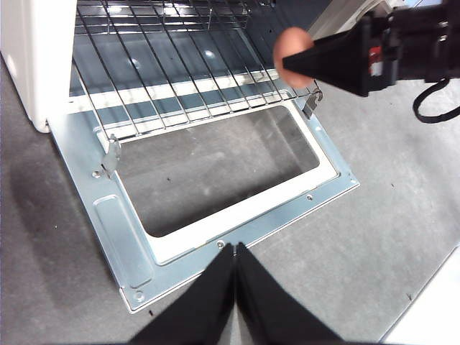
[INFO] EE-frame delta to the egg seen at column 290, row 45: right: 5.1 cm, up: 7.5 cm and forward: 22.4 cm
